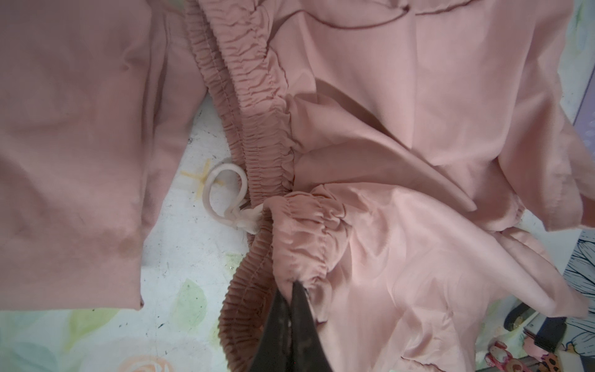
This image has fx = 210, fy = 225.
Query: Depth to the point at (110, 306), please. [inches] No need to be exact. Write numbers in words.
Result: five inches
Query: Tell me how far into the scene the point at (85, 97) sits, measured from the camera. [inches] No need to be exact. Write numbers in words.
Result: five inches
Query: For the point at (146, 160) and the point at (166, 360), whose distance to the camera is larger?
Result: the point at (166, 360)
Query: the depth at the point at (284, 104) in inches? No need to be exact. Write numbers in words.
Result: six inches
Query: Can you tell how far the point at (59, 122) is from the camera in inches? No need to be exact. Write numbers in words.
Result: four inches
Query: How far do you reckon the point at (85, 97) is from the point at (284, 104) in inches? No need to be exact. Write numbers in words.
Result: four inches
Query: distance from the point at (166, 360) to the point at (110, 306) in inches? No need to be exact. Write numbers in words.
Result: four inches
